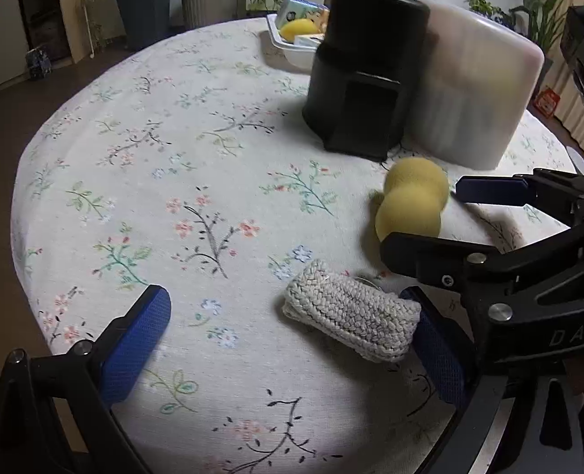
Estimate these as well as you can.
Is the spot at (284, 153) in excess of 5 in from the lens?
yes
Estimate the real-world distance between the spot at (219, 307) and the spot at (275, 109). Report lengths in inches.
6.6 in
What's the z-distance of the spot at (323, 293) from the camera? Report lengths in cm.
11.1 cm
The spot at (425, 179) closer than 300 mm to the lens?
yes
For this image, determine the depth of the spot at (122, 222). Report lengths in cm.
13.9 cm
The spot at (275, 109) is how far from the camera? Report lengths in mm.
213 mm
